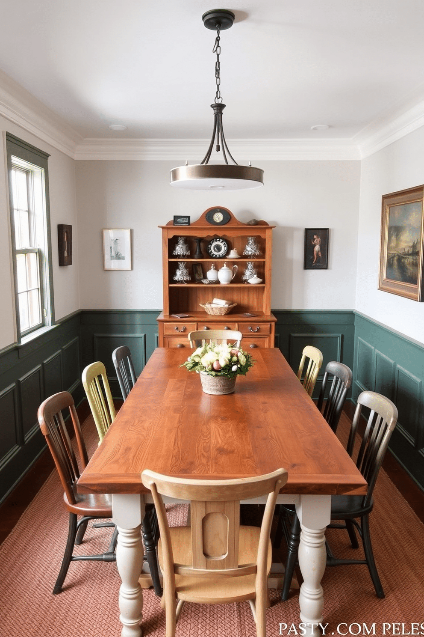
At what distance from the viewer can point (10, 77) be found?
3096mm

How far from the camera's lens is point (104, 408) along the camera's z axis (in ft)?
9.47

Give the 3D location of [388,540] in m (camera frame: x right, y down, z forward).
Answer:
(1.05, 1.31, 2.85)

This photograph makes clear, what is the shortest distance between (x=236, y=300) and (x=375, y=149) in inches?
79.3

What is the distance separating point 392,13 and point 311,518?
2290 millimetres

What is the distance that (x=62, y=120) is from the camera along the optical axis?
13.6 ft

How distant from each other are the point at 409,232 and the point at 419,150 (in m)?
0.60

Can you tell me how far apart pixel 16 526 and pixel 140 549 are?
1.34m

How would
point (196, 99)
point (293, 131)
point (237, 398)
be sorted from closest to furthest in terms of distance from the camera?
point (237, 398), point (196, 99), point (293, 131)

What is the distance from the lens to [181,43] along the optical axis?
2592 millimetres

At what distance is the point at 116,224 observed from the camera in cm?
516

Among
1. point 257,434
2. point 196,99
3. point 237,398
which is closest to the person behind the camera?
point 257,434

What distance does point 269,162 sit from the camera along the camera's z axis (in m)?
5.06

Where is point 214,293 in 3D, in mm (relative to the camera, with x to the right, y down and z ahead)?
(25, -266, 5219)

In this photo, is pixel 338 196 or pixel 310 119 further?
pixel 338 196

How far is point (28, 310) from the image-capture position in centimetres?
401

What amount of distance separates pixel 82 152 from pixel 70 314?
66.4 inches

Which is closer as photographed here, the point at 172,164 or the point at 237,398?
the point at 237,398

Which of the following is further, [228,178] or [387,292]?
[387,292]

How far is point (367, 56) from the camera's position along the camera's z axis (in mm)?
2775

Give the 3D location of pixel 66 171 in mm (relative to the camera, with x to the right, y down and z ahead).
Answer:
(-1450, -1467, 4801)

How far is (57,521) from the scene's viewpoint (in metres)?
3.04

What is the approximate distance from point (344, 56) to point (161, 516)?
263cm
